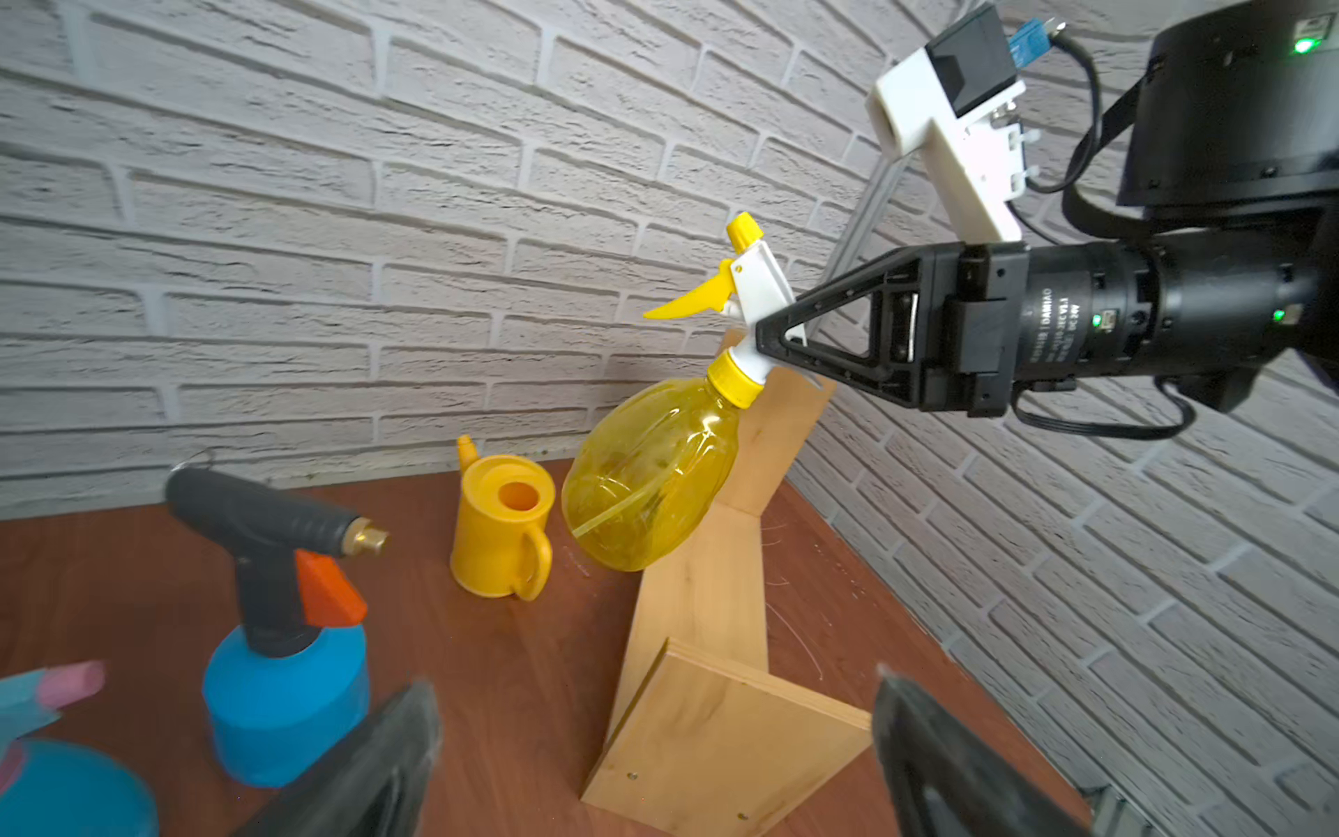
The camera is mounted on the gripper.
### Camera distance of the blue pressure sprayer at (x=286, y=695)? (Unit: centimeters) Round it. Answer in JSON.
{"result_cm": 31}

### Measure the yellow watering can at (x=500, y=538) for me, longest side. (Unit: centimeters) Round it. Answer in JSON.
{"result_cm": 15}

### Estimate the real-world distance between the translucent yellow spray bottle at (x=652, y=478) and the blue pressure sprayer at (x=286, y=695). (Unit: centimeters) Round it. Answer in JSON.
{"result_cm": 28}

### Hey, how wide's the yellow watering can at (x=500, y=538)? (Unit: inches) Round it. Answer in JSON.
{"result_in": 4}

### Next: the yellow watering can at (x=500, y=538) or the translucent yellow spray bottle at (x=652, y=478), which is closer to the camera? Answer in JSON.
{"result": "translucent yellow spray bottle"}

